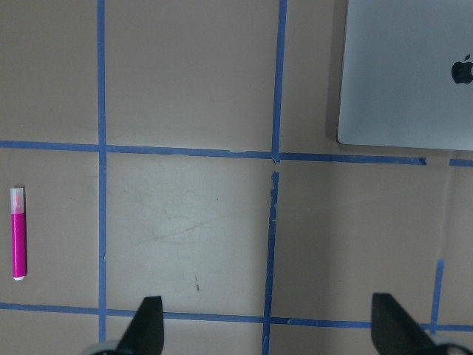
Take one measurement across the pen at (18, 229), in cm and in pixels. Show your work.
Physical size ~ 13.4 cm
Edges: (17, 186), (20, 279)
Apparent size = sqrt((20 - 17)**2 + (279 - 186)**2) = 93 px
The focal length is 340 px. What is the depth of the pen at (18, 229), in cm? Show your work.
Distance = focal length * physical size / apparent size = 340 * 13.4 / 93 = 49.0 cm
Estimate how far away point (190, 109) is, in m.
0.467
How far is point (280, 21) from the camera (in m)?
0.450
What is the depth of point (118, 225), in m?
0.489
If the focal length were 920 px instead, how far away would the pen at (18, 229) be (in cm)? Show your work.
Distance = focal length * physical size / apparent size = 920 * 13.4 / 93 = 132.6 cm
